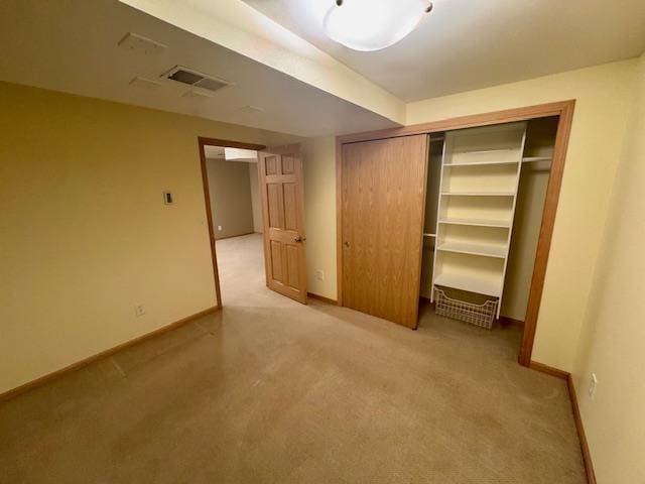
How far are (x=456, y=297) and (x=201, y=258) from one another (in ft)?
9.85

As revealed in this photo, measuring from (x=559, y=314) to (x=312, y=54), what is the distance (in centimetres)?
245

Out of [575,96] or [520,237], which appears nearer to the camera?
[575,96]

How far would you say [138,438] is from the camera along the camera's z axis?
150 cm

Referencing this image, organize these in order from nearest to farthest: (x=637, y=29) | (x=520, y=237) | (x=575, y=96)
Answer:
1. (x=637, y=29)
2. (x=575, y=96)
3. (x=520, y=237)

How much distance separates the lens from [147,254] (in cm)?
241

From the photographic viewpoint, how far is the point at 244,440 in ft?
4.87

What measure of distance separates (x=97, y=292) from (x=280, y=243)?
1852 mm

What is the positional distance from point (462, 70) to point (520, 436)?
2287mm

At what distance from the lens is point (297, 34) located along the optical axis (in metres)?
1.22

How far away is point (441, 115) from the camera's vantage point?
2139 millimetres

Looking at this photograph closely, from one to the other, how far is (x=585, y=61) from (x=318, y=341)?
2764 millimetres

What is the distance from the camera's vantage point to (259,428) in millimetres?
1557

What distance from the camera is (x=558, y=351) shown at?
192 cm

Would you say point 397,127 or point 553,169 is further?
point 397,127

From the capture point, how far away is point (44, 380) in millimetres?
1937

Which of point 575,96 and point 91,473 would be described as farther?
point 575,96

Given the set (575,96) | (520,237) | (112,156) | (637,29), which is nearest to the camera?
(637,29)

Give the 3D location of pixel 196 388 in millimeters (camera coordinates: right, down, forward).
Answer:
(-943, 1094, 1869)

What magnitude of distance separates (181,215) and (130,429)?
180cm

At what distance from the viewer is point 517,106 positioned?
1828 millimetres

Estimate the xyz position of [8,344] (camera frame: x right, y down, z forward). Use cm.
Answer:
(-223, 73, 178)

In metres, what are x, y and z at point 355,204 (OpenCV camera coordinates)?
(0.36, -0.41, 2.74)
